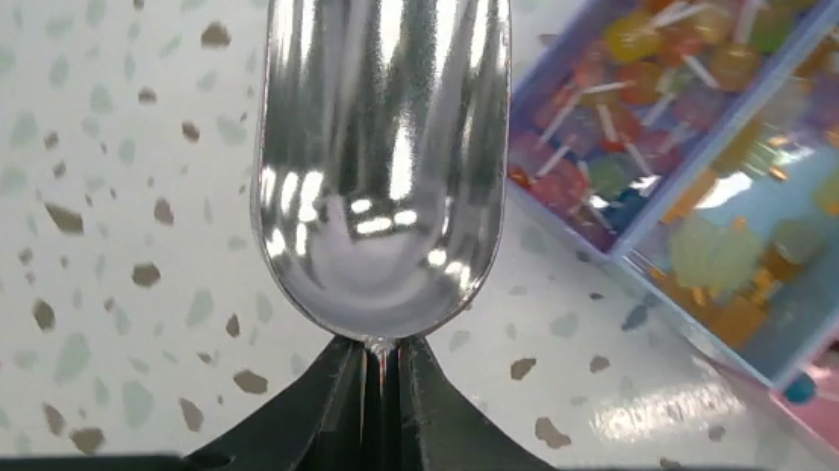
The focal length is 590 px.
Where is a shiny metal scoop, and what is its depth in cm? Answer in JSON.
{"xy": [377, 206], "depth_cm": 12.4}
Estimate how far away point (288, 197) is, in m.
0.122
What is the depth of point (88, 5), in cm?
36.9
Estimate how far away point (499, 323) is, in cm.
30.7
